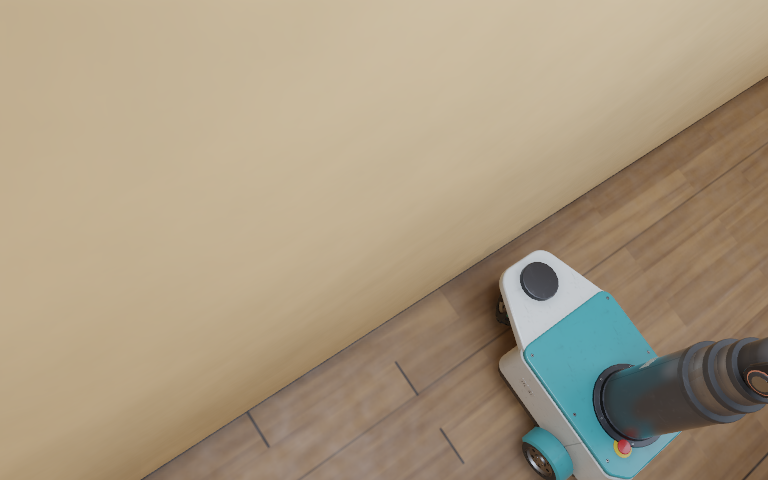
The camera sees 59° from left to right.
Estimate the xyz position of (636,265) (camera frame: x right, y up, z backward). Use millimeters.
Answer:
(763, -77, -2062)

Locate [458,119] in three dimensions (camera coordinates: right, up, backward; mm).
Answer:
(58, 94, -534)

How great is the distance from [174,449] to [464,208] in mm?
835

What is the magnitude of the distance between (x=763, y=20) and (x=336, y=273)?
2.797 feet

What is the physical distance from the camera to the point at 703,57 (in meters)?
1.069

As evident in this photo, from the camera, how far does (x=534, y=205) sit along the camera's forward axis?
1490mm

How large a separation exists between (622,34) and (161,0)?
0.506 meters

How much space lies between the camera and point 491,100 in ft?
1.783

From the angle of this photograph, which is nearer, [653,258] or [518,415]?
[518,415]

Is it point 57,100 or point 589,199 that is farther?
point 589,199

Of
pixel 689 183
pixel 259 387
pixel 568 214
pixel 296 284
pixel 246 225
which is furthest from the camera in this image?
pixel 689 183

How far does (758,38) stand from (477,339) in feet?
3.150

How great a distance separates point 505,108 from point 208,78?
0.373 metres

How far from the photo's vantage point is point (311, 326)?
1035mm

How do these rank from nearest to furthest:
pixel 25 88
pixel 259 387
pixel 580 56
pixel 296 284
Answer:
pixel 25 88
pixel 580 56
pixel 296 284
pixel 259 387

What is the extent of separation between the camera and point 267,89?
0.999 ft

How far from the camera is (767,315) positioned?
212.1cm

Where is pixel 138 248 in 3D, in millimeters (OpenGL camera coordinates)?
(-134, -5, -373)

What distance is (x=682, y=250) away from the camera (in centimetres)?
213.0

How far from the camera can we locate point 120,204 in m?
0.315

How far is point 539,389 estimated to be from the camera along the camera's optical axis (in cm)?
161.4

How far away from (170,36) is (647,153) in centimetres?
223.1

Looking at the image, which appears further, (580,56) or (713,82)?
(713,82)
